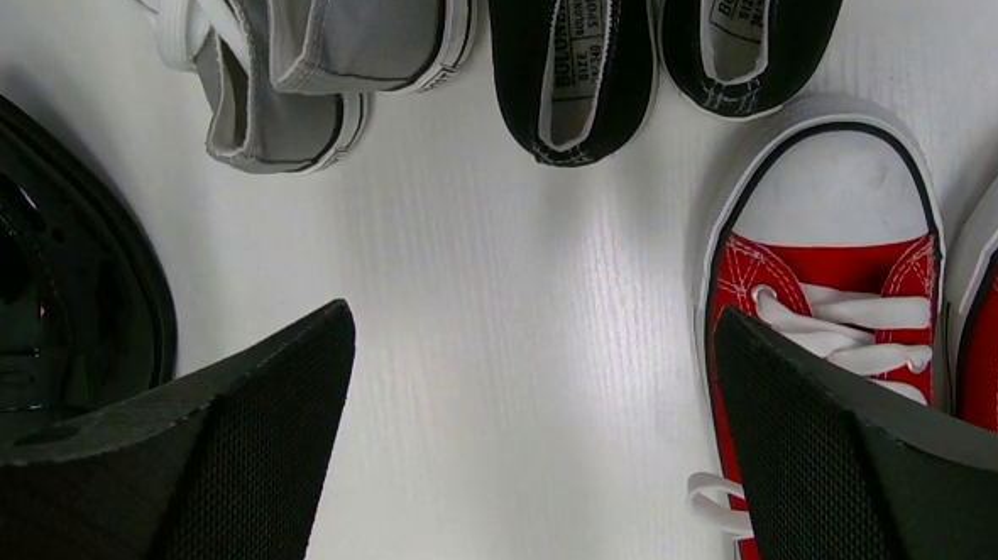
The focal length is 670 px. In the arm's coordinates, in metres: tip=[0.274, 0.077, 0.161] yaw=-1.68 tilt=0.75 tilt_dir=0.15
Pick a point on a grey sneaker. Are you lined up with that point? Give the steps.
Grey sneaker: pixel (301, 0)
Going straight down, the gripper lands at: (613, 227)
Gap right in the picture ≈ -0.107 m
Gap up in the picture ≈ 0.087 m
Picture right, in the arm's axes = (cos(yaw), sin(yaw)) = (cos(-1.68), sin(-1.68)) = (-0.109, -0.994)
Picture up, in the arm's axes = (-sin(yaw), cos(yaw)) = (0.994, -0.109)
Move = gap right × picture right + gap up × picture up = -0.107 × (-0.109, -0.994) + 0.087 × (0.994, -0.109) = (0.098, 0.097) m
New position = tip + move = (0.274, 0.077) + (0.098, 0.097) = (0.372, 0.174) m
Length of the move = √(0.098² + 0.097²) = 0.138 m
Lined up (within 0.02 m)? 0.138 ≥ 0.02, so no
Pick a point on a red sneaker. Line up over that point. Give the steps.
Red sneaker: pixel (824, 227)
Going straight down, the gripper lands at: (613, 227)
Gap right in the picture ≈ 0.079 m
Gap up in the picture ≈ 0.010 m
Picture right, in the arm's axes = (cos(yaw), sin(yaw)) = (cos(-1.68), sin(-1.68)) = (-0.109, -0.994)
Picture up, in the arm's axes = (-sin(yaw), cos(yaw)) = (0.994, -0.109)
Move = gap right × picture right + gap up × picture up = 0.079 × (-0.109, -0.994) + 0.010 × (0.994, -0.109) = (0.001, -0.080) m
New position = tip + move = (0.274, 0.077) + (0.001, -0.080) = (0.275, -0.003) m
Length of the move = √(0.001² + (-0.080)²) = 0.080 m
Lined up already (within 0.02 m)? 0.080 ≥ 0.02, so no
